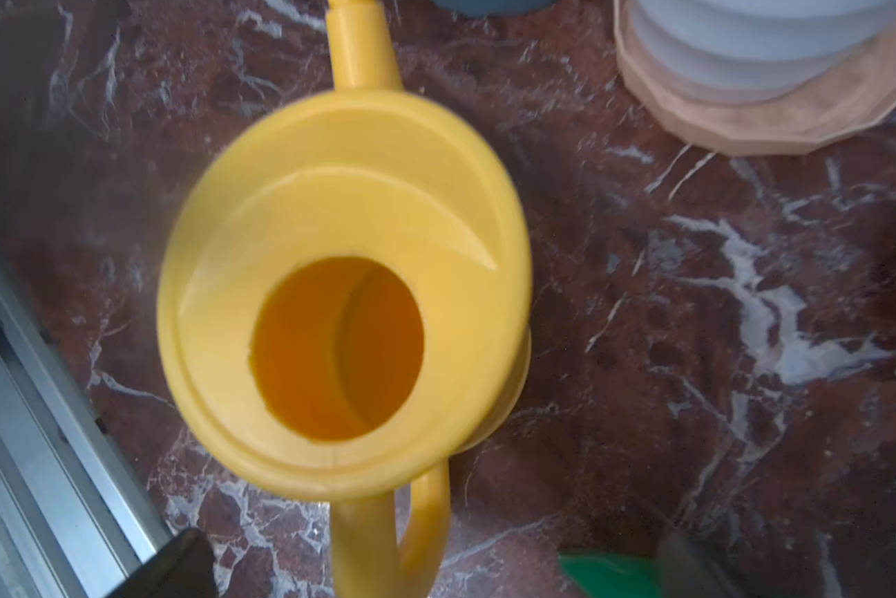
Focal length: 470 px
Q: wrist camera vertical offset from the gripper's centerline to the yellow watering can
[cm] A rough figure will do.
A: Up by 5 centimetres
Q: Do we move right or left to line up with the yellow watering can?
A: Left
Q: Tell me how much farther the gripper must advance to line up with the yellow watering can. [cm] A rough figure will do.
A: 5 centimetres
